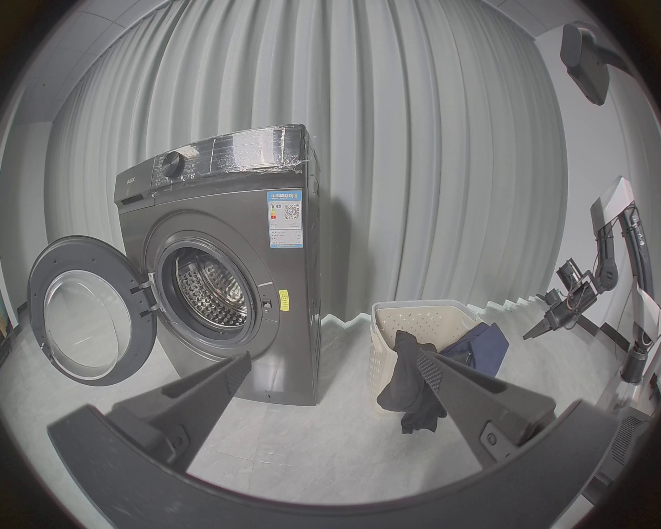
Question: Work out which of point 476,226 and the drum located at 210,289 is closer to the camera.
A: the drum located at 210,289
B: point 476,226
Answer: A: the drum located at 210,289

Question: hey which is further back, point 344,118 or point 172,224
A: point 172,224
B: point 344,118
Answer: B: point 344,118

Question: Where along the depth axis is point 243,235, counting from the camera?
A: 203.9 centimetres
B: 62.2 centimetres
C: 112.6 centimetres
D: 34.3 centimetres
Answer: D: 34.3 centimetres

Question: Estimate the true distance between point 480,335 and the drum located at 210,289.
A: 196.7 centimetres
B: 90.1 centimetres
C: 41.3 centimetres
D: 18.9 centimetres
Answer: B: 90.1 centimetres

